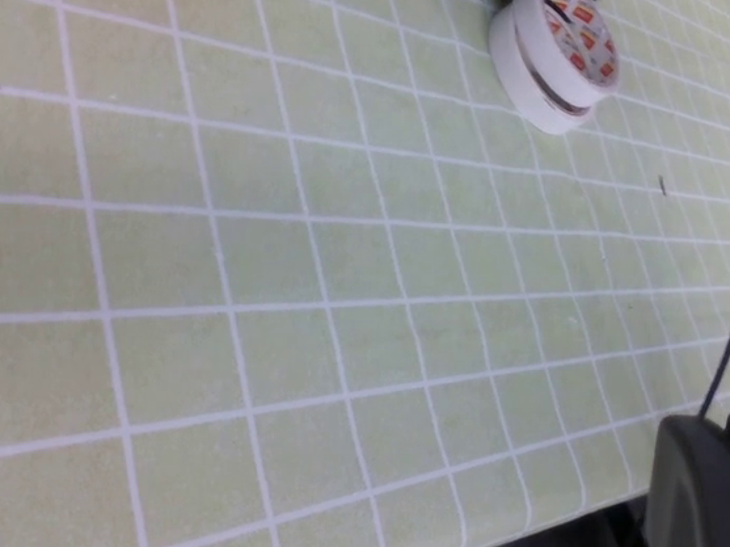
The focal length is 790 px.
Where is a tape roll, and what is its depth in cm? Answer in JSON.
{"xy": [534, 97], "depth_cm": 49.6}
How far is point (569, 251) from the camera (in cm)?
48.7
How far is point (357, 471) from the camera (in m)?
0.32
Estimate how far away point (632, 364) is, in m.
0.49
